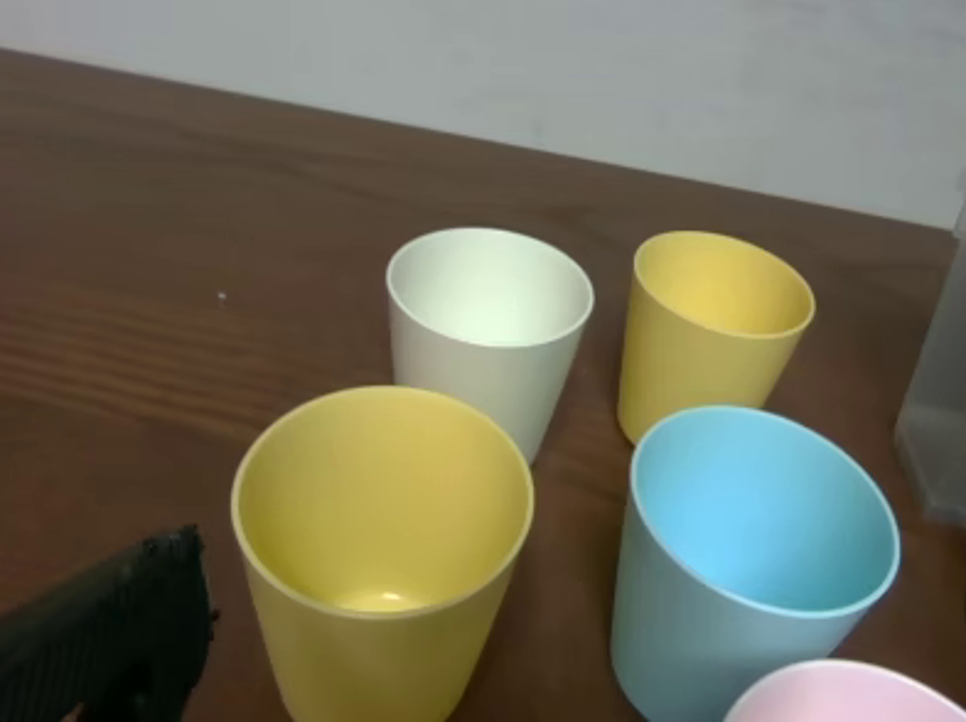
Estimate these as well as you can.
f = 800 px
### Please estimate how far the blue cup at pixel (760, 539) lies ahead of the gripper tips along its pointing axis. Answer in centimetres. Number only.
13.4

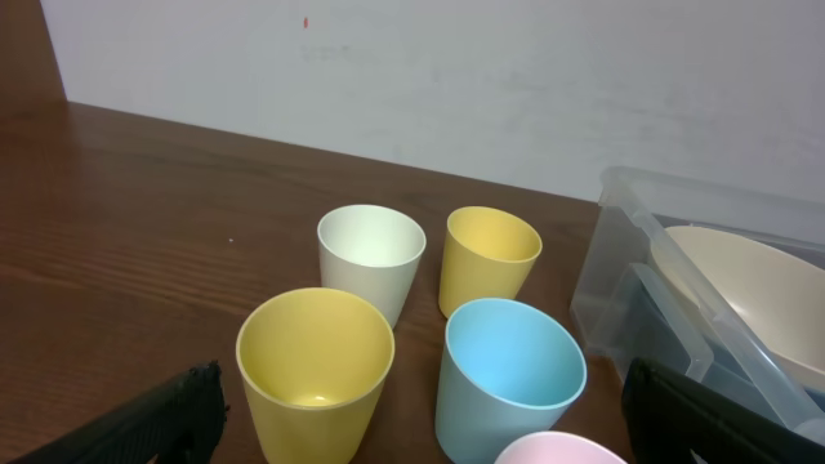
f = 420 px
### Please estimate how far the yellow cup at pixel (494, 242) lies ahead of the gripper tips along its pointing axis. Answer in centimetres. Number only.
24.7

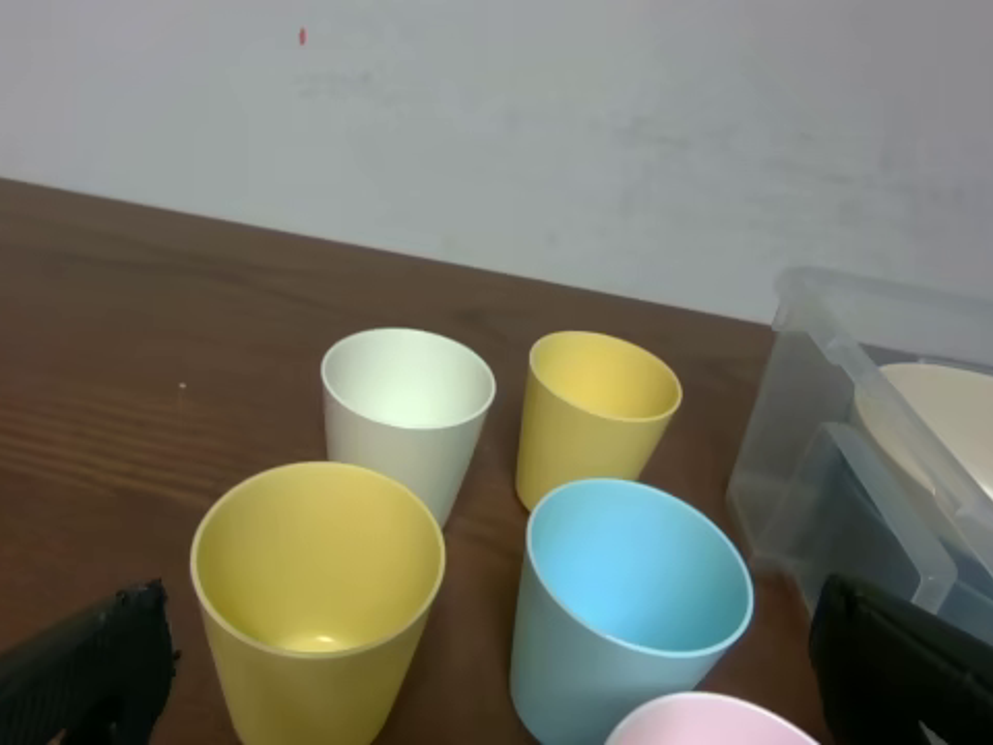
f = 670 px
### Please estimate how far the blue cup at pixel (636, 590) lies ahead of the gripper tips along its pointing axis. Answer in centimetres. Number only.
13.3

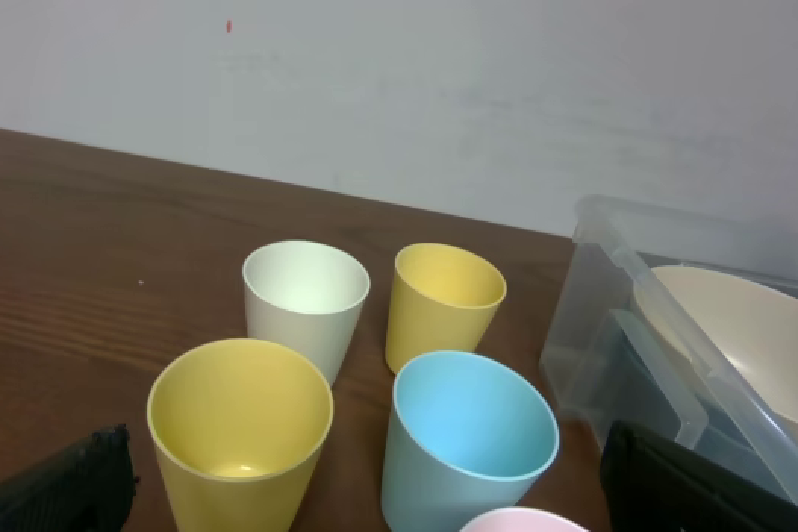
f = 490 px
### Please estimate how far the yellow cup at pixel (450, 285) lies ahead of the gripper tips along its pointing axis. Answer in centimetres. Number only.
24.7

